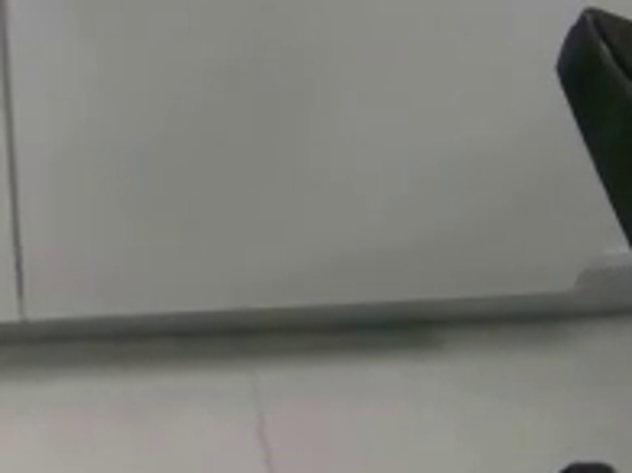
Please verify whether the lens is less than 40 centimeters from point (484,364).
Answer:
no
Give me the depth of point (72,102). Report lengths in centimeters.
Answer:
Approximately 56.3 centimeters.
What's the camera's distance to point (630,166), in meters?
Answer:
Estimated at 0.123 meters.
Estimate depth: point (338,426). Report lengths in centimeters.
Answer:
I'd say 82.8 centimeters.
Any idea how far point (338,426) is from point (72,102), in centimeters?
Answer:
Approximately 36.8 centimeters.
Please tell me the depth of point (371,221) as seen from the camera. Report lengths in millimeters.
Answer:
That's 698 millimeters.
